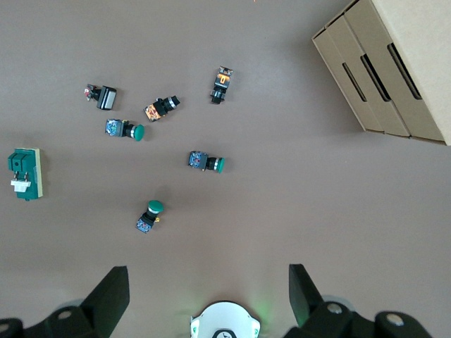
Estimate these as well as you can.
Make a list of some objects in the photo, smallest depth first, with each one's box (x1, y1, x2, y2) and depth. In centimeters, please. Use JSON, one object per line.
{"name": "beige drawer cabinet", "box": [313, 0, 451, 145], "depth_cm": 38.2}
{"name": "small black electronic component", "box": [211, 66, 233, 104], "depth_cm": 57.4}
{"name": "small black electronic component", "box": [85, 84, 116, 110], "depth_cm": 58.7}
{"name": "small black electronic component", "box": [144, 96, 180, 122], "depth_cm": 59.6}
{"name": "small black electronic component", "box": [105, 119, 145, 142], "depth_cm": 60.4}
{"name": "teal plastic device", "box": [8, 149, 43, 201], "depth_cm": 61.5}
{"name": "small black electronic component", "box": [188, 151, 225, 173], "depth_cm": 61.7}
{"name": "small black electronic component", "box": [136, 200, 164, 233], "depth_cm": 65.6}

